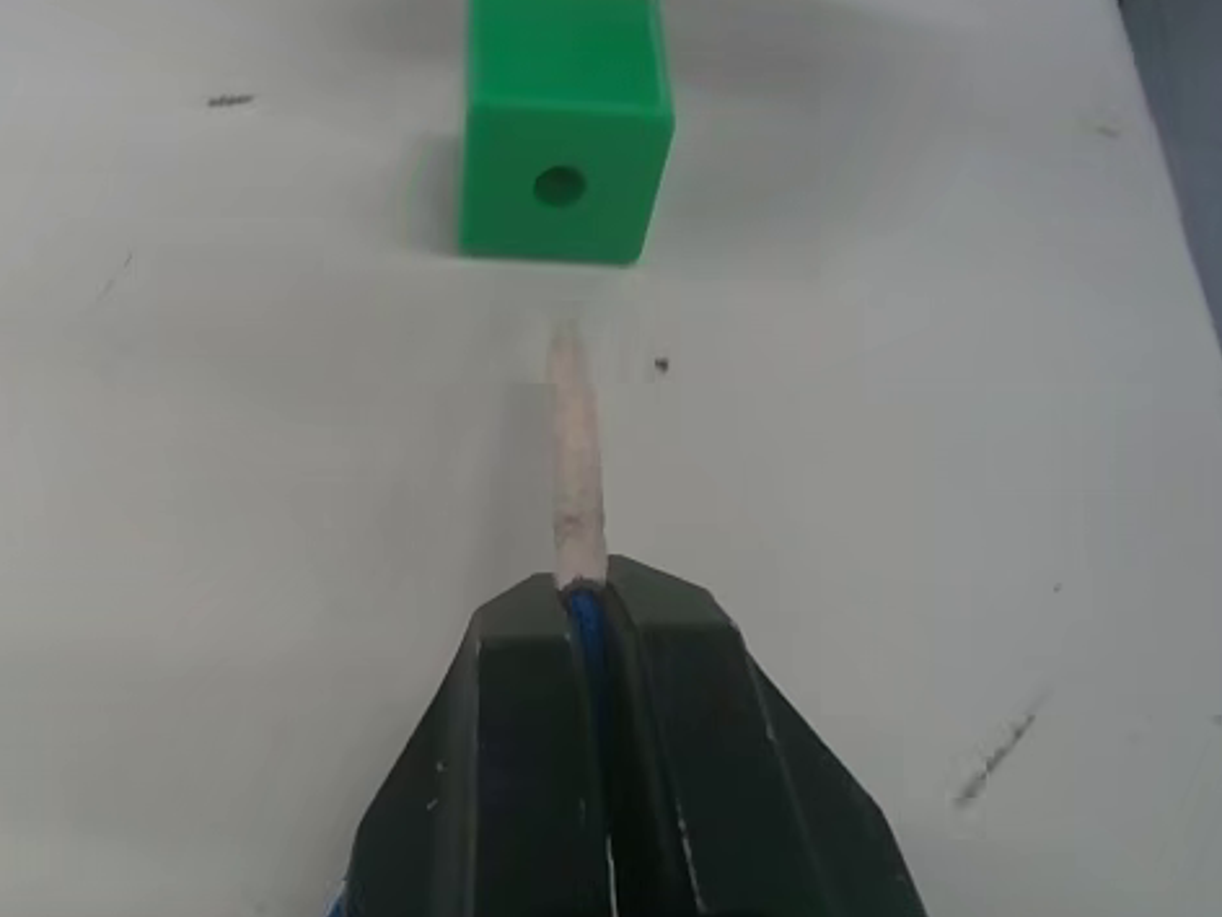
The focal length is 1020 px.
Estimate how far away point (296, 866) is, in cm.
11.0
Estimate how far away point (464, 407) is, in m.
0.14
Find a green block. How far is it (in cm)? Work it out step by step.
Position in the image: (560, 123)
Opposite edges: (468, 118), (675, 129)
Span in the image = sqrt((675 - 468)^2 + (129 - 118)^2) = 207 px
Actual span ≈ 2.8 cm
Depth = focal length * actual span / span in the image = 1020 * 2.8 / 207 = 13.8 cm
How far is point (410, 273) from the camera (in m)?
0.16
